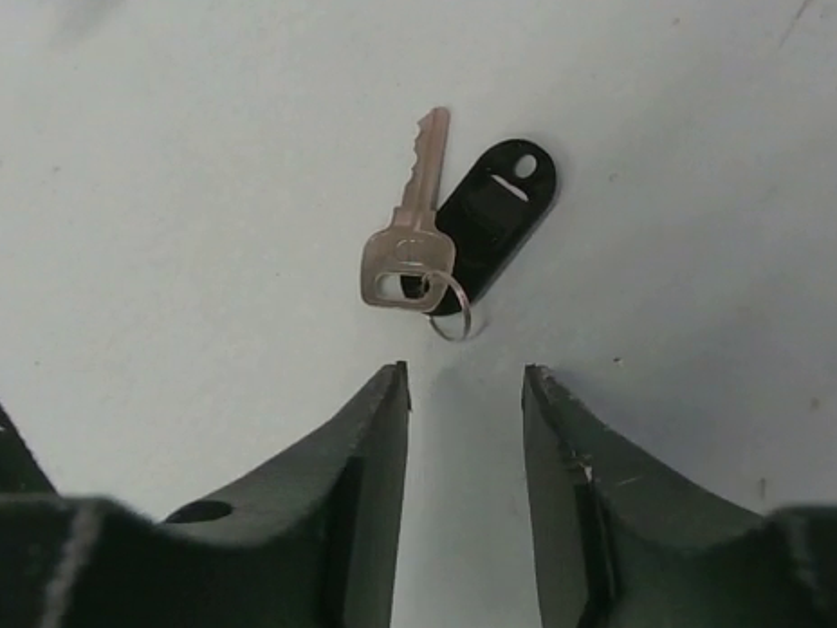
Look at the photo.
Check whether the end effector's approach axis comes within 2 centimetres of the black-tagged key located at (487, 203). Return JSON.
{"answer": true}

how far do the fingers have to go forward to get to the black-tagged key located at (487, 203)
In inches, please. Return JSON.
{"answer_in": 1.8}

